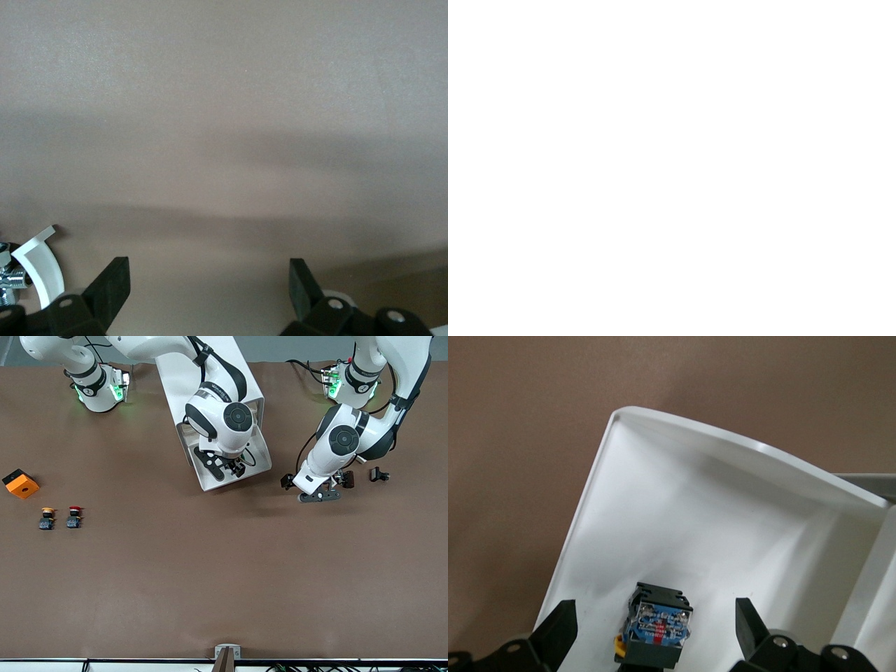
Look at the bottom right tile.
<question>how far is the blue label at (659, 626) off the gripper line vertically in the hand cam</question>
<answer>3 millimetres down</answer>
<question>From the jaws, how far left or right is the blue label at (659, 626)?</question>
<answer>3 millimetres right</answer>
